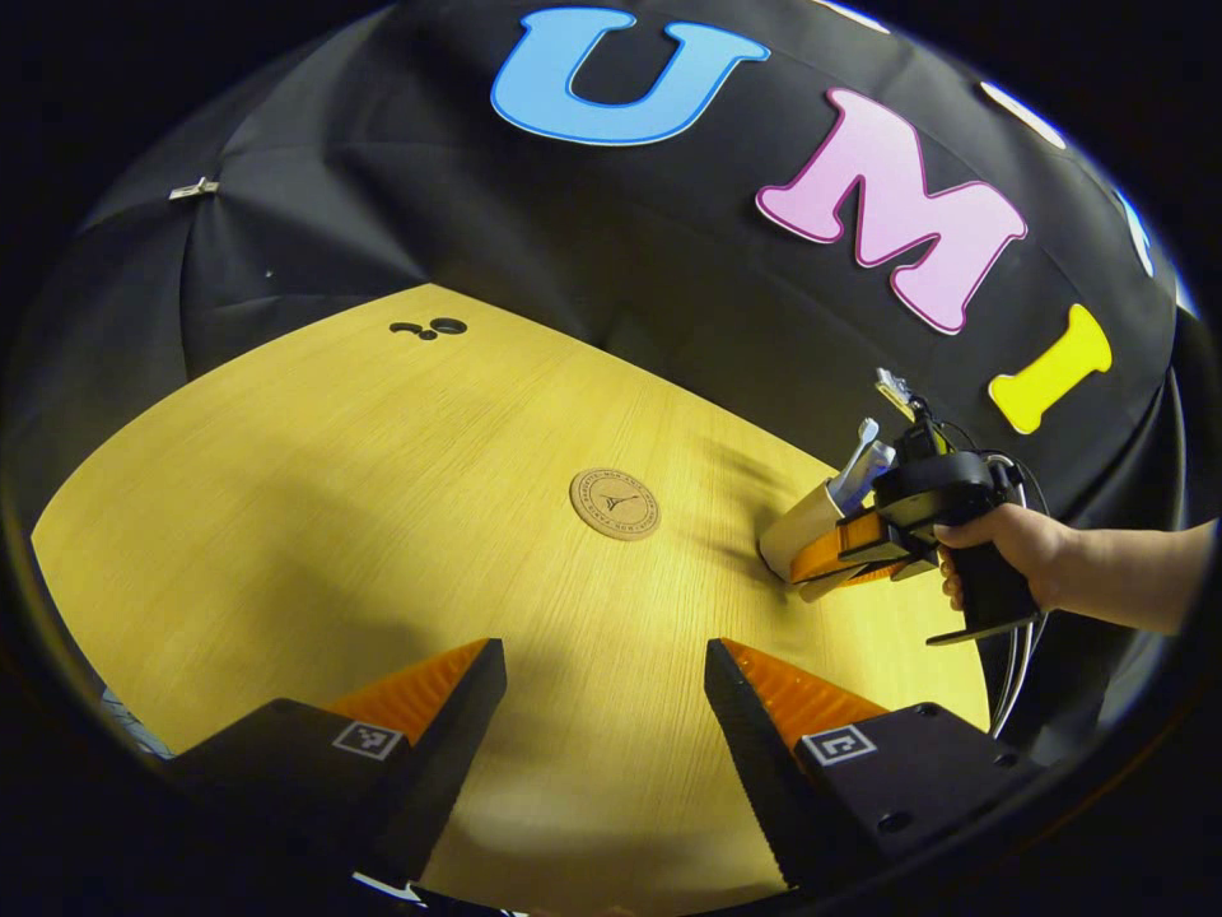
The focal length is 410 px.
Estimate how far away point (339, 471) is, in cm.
26.0
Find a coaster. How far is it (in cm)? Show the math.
Pixel: (615, 504)
Edges: (572, 482), (657, 525)
Size in the image = √((657 − 572)² + (525 − 482)²) = 95 px
Real size ≈ 8.9 cm
Distance from the camera = focal length × real size / size in the image = 410 × 8.9 / 95 = 38.4 cm
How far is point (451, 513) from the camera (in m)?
0.283
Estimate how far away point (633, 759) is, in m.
0.189
